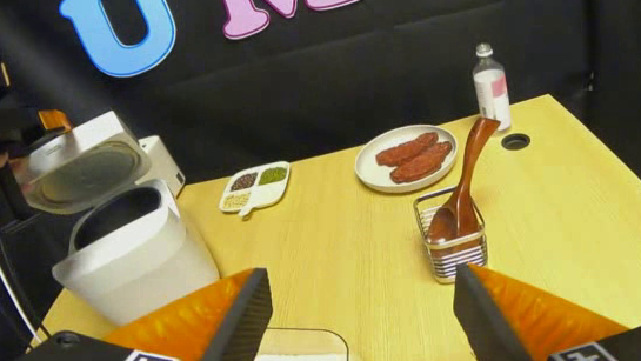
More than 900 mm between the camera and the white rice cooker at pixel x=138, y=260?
no
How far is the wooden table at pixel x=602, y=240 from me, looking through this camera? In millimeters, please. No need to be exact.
377
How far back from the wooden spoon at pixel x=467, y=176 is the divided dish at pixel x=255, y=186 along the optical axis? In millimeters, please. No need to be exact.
376
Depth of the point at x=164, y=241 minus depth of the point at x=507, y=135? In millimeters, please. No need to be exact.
-161
